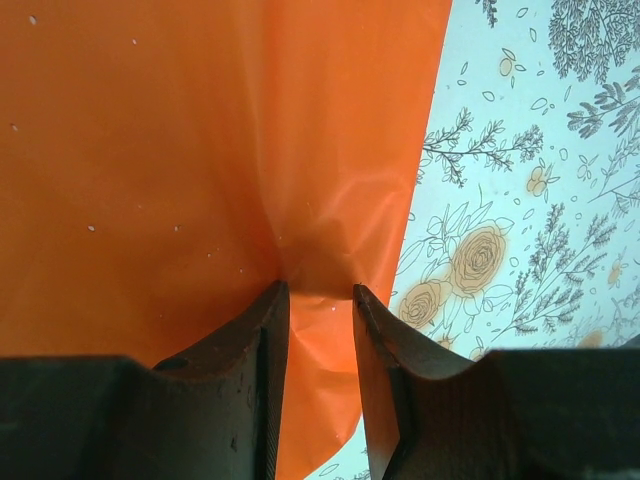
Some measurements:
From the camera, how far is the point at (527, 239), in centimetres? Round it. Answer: 22 centimetres
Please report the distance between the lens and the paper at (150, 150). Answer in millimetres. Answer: 113 millimetres
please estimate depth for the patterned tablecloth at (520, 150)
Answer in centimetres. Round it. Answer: 19 centimetres
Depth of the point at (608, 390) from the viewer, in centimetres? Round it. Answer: 3 centimetres
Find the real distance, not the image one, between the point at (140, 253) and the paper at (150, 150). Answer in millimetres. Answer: 31 millimetres
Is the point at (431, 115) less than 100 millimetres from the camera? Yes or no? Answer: no
